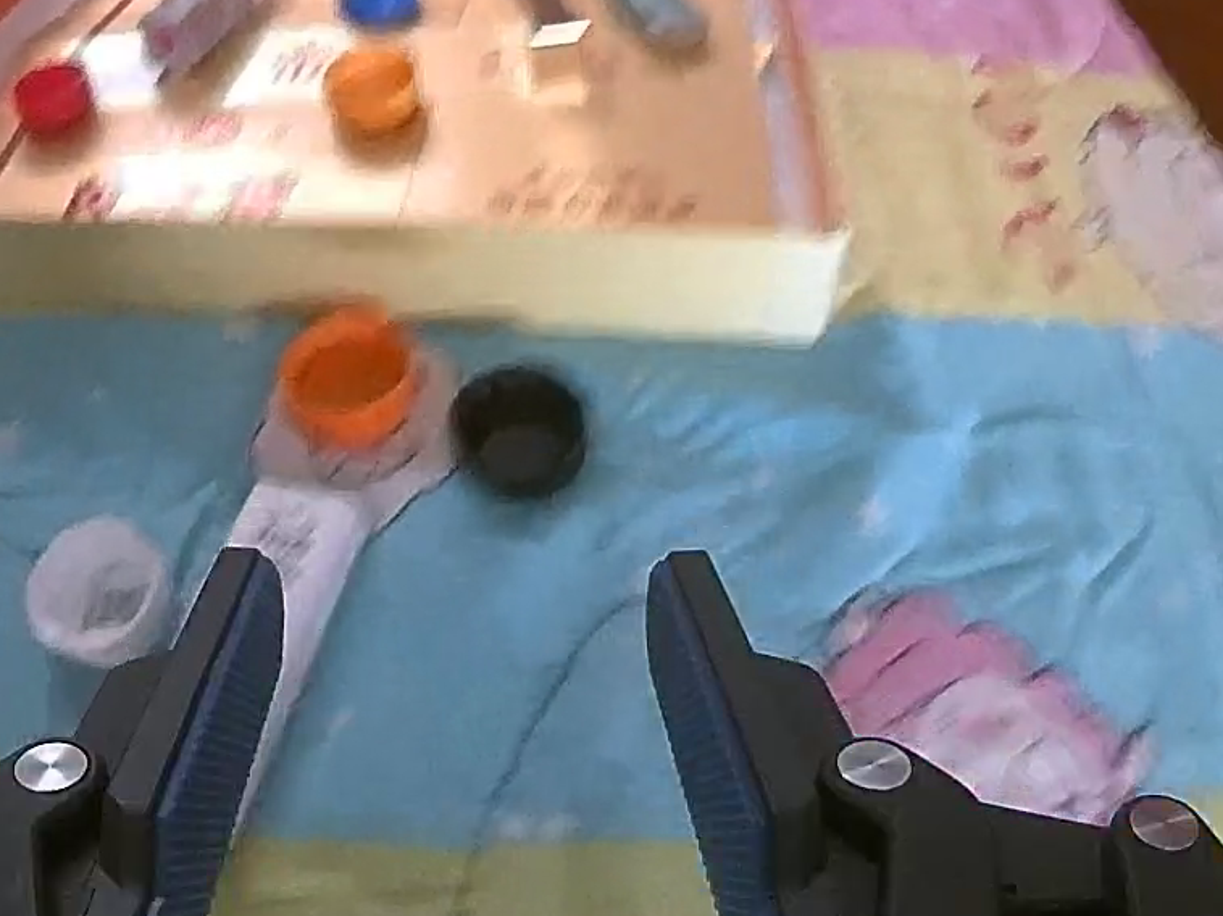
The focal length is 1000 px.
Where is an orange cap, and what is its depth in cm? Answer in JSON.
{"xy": [347, 378], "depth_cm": 23.0}
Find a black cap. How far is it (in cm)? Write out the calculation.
Position in the image: (520, 431)
Edges: (519, 365), (519, 502)
Span in pixels = 502 − 365 = 137 px
True span ≈ 3.1 cm
Depth = focal length × true span ÷ span in pixels = 1000 × 3.1 ÷ 137 = 22.6 cm
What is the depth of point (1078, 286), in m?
0.238
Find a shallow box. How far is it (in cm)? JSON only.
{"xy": [331, 270], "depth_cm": 23.7}
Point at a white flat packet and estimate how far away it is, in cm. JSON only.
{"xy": [307, 552], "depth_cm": 19.3}
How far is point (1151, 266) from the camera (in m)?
0.241
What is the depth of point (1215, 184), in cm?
26.4
